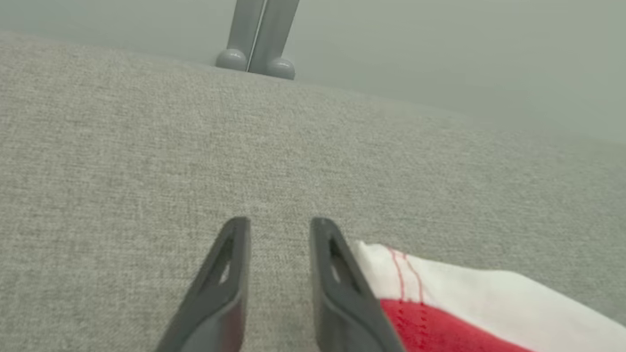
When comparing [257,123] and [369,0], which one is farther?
[369,0]

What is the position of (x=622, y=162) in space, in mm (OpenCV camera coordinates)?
(223, -9, 333)

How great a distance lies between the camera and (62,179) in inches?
5.56

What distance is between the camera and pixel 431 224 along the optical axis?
0.625 ft

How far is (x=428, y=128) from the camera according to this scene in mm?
273

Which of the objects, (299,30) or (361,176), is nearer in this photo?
(361,176)

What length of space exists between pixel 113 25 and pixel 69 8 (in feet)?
0.165

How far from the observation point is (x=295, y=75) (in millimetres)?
597

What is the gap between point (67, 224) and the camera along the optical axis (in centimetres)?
12.8

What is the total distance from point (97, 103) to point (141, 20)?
1.225 feet

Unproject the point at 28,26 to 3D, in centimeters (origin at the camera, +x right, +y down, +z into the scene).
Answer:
(-32.9, -17.5, 47.6)

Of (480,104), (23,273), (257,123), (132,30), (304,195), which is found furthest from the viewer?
(480,104)

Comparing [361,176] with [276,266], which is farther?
[361,176]

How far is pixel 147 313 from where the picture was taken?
0.116m

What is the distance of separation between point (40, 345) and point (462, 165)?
8.46 inches

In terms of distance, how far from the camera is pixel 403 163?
0.741 feet

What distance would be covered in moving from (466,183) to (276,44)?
15.63 inches

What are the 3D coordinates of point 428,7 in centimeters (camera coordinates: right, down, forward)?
(14.5, -21.2, 57.8)

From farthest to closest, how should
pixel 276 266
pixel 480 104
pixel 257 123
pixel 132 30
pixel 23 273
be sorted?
pixel 480 104
pixel 132 30
pixel 257 123
pixel 276 266
pixel 23 273

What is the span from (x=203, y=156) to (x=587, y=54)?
69.1 centimetres

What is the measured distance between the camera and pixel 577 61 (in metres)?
0.684

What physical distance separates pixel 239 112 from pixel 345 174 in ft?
0.202

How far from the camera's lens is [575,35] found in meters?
0.651
